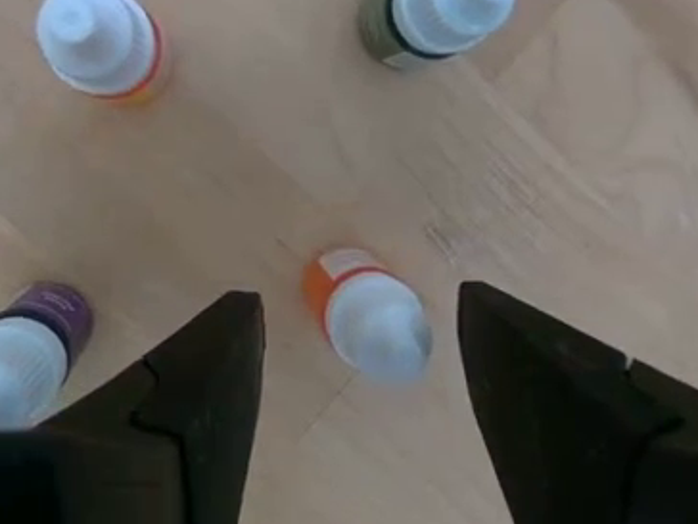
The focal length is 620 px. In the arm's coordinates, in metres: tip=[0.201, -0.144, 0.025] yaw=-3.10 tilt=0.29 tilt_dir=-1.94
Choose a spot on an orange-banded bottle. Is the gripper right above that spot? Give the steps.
Orange-banded bottle: pixel (369, 311)
Going straight down, the gripper lands at: (361, 305)
Gap right in the image ≈ 0.000 m
Gap up in the image ≈ 0.000 m
Image right, in the arm's axes = (cos(yaw), sin(yaw)) = (cos(-3.10), sin(-3.10)) = (-0.999, -0.042)
Image up, in the arm's axes = (-sin(yaw), cos(yaw)) = (0.042, -0.999)
Move = gap right · image right + gap up · image up = 0.000 · (-0.999, -0.042) + 0.000 · (0.042, -0.999) = (0.000, 0.000) m
New position = tip + move = (0.201, -0.144) + (0.000, 0.000) = (0.201, -0.144) m
Distance to move = √(0.000² + 0.000²) = 0.000 m
Lined up (within 0.02 m)? 0.000 < 0.02, so yes
